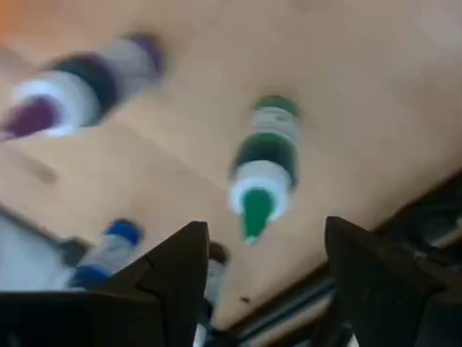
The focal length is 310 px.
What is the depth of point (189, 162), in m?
0.255
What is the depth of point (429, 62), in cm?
18.3
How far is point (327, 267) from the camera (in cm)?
28.1
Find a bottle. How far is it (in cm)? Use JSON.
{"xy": [263, 173], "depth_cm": 14.7}
